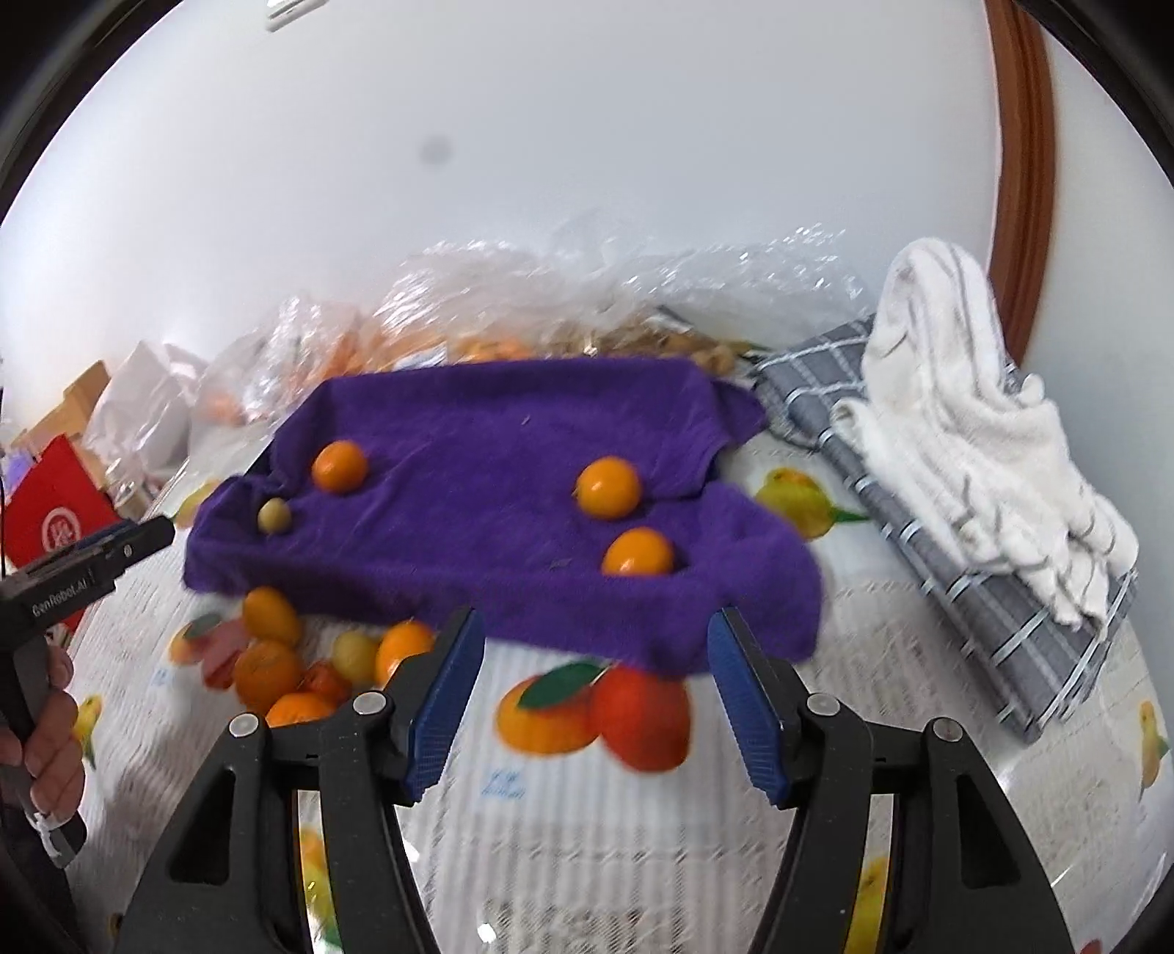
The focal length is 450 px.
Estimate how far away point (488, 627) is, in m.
0.199
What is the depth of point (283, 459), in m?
0.290
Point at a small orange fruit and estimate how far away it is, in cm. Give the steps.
Location: (609, 488)
Edges: (575, 488), (641, 488)
Apparent size = 641 - 575 = 66 px
Actual size ≈ 3.6 cm
Distance from the camera = focal length · actual size / apparent size = 450 · 3.6 / 66 = 24.5 cm
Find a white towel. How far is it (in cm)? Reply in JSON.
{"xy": [972, 452], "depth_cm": 18.6}
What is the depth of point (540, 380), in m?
0.339
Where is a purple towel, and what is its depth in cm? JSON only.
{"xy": [462, 511], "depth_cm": 26.5}
